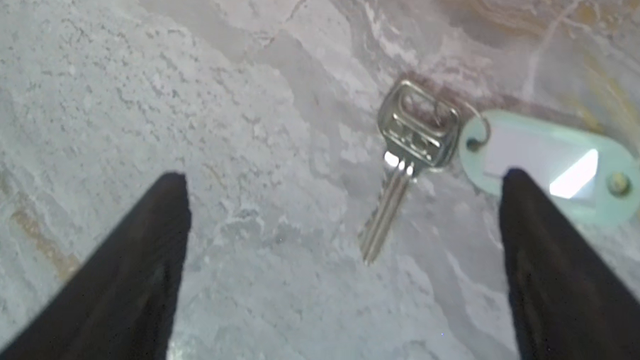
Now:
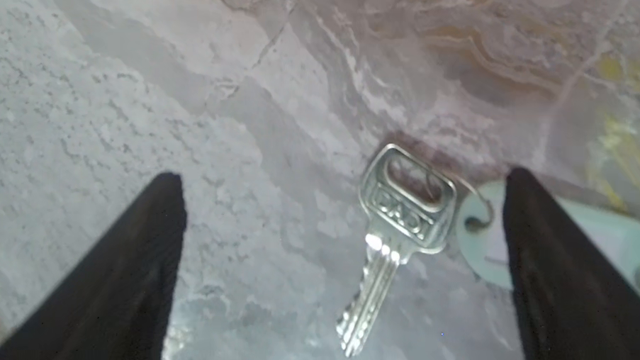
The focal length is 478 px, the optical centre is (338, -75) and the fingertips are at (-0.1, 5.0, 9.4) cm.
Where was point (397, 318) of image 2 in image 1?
[409, 230]
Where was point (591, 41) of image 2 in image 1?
out of view
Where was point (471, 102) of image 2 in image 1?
[472, 45]
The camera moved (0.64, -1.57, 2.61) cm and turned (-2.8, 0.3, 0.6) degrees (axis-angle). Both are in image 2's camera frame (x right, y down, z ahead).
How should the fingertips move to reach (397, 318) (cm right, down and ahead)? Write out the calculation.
Match in image 1: (409, 230)
Lens distortion: small
With the camera's turn undone = (409, 230) rotated by (2.8, -0.3, -0.6) degrees = (407, 197)
Disparity in y = 197 - 318 = -121 px
Pixels from centre = 197 - (-75) = 272 px
Depth = (focal length * move down - pixels from centre * move ahead) / disparity = (478 * (-1.57) - 272 * 2.61) / (-121) = (-750.46 - 709.92) / (-121) = -1460.38 / (-121) = 12.1 cm
Right of the camera: about 1.5 cm
Down from the camera: about 9.3 cm
From the fingertips = (right, down, depth) - fingertips = (1.5, 9.3, 12.1) - (-0.1, 5.0, 9.4) = (1.6, 4.3, 2.7) cm
Would closing now pinch that exact spot? no
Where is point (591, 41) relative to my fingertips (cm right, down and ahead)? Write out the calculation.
Match in image 1: out of view, so can't triangulate
Estimated depth: about 11.8 cm
Right of the camera: about 6.3 cm
Down from the camera: about 2.7 cm
From the fingertips = (right, down, depth) - fingertips = (6.3, 2.7, 11.8) - (-0.1, 5.0, 9.4) = (6.4, -2.3, 2.4) cm
Would closing now pinch that exact spot? no
